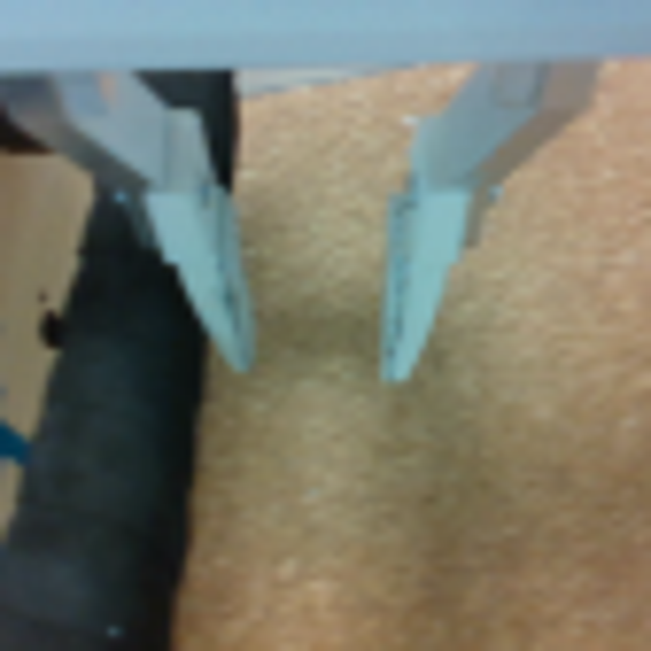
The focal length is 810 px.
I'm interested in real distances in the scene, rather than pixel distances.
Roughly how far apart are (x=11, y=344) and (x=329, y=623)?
622mm

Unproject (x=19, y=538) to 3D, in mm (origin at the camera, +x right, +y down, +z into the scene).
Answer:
(-90, 61, 237)

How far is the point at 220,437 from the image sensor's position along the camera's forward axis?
1.046ft

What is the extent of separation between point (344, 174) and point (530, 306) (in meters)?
0.113

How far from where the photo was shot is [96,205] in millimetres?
294

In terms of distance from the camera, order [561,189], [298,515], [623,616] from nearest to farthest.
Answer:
1. [623,616]
2. [298,515]
3. [561,189]

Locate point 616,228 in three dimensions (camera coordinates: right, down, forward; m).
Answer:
(0.113, -0.039, 0.329)

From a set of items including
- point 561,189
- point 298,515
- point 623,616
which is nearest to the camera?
point 623,616

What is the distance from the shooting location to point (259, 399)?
1.066 ft

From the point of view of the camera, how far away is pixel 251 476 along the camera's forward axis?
1.009ft

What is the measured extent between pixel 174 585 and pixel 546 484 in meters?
0.128

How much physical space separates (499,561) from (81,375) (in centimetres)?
15.0

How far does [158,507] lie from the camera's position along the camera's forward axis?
25.7cm

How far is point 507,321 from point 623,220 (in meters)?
0.064

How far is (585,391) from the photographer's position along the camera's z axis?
29.6 cm

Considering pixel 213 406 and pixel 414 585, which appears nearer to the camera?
pixel 414 585

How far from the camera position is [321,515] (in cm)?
29.4

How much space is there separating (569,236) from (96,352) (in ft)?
0.625

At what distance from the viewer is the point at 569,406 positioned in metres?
0.295

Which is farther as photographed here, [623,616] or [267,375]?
[267,375]

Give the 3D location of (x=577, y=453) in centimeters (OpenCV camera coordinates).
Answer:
(8.5, 4.4, 28.5)

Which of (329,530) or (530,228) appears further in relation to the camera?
(530,228)

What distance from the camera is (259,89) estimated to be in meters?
0.421
